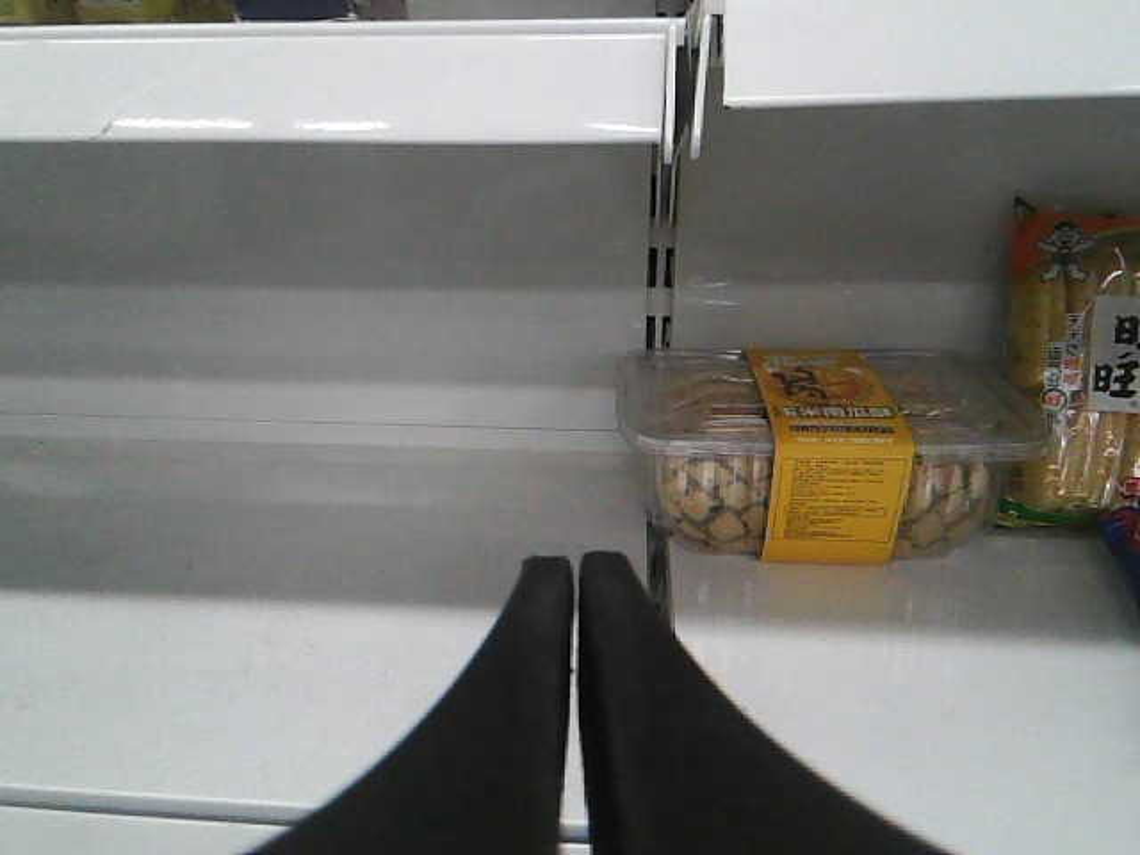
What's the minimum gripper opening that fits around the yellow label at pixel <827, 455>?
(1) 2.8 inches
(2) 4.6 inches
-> 1
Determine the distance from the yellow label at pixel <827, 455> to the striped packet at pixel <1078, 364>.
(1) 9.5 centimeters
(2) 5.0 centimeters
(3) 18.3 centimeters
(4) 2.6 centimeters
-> 3
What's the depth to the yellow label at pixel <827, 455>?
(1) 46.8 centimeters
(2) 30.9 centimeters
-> 1
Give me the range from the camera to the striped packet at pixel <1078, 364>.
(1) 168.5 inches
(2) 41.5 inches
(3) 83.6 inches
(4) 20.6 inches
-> 4
